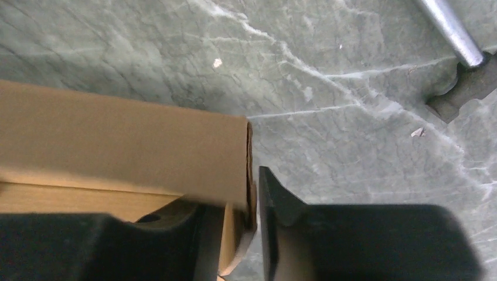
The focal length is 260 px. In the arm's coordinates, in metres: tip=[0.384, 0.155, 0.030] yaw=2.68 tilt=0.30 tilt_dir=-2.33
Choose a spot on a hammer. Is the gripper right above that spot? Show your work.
Hammer: at (475, 84)
Spot straight below the gripper: (241, 150)
Offset right in the image ≈ 0.128 m
Offset up in the image ≈ 0.046 m
Image right, in the arm's axes = (cos(yaw), sin(yaw)) = (cos(2.68), sin(2.68)) = (-0.895, 0.445)
Image up, in the arm's axes = (-sin(yaw), cos(yaw)) = (-0.445, -0.895)
Move = offset right × image right + offset up × image up = 0.128 × (-0.895, 0.445) + 0.046 × (-0.445, -0.895) = (-0.135, 0.016) m
Goal = tip + move = (0.384, 0.155) + (-0.135, 0.016) = (0.249, 0.171) m
Distance to move = √((-0.135)² + 0.016²) = 0.136 m
Lined up (within 0.02 m)? 0.136 ≥ 0.02, so no
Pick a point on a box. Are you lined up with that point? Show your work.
Box: at (108, 154)
Spot straight below the gripper: (241, 150)
Offset right in the image ≈ -0.054 m
Offset up in the image ≈ 0.038 m
Image right, in the arm's axes = (cos(yaw), sin(yaw)) = (cos(2.68), sin(2.68)) = (-0.895, 0.445)
Image up, in the arm's axes = (-sin(yaw), cos(yaw)) = (-0.445, -0.895)
Move = offset right × image right + offset up × image up = -0.054 × (-0.895, 0.445) + 0.038 × (-0.445, -0.895) = (0.031, -0.058) m
Goal = tip + move = (0.384, 0.155) + (0.031, -0.058) = (0.415, 0.097) m
Distance to move = √(0.031² + (-0.058)²) = 0.066 m
Lined up (within 0.02 m)? 0.066 ≥ 0.02, so no
